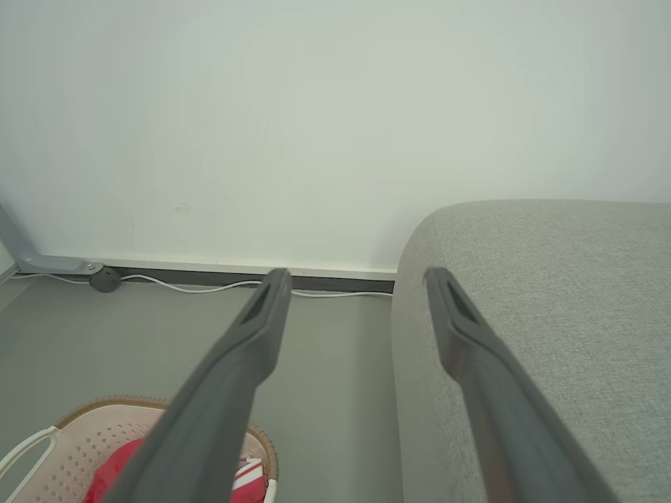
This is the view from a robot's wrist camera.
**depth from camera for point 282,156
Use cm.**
63

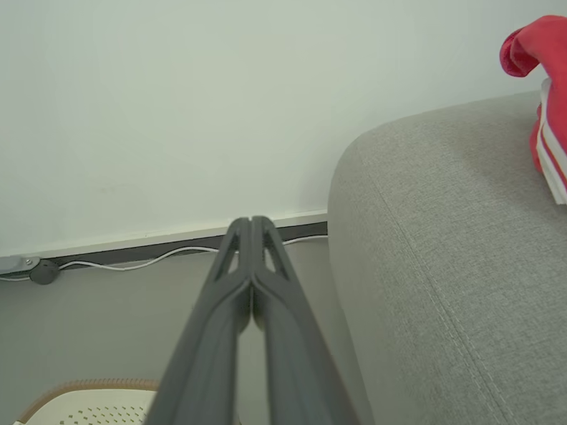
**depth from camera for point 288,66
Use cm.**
56

